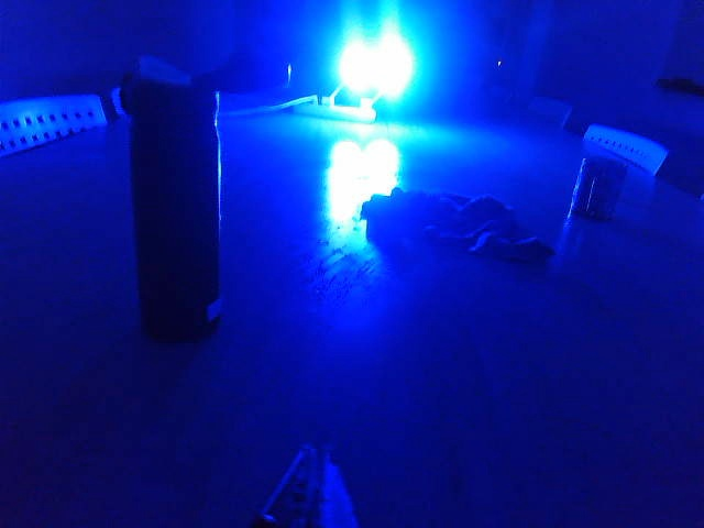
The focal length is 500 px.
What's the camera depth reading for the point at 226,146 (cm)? About 108.3 centimeters.
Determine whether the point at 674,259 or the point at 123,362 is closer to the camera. The point at 123,362.
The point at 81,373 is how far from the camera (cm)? About 36.9 centimeters.
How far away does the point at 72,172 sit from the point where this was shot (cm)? About 84.5 centimeters.
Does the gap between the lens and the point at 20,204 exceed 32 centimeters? Yep.
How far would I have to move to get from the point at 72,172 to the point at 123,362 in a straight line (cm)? About 59.8 centimeters.
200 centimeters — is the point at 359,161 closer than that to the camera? Yep.
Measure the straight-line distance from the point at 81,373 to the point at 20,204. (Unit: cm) About 44.6 centimeters.
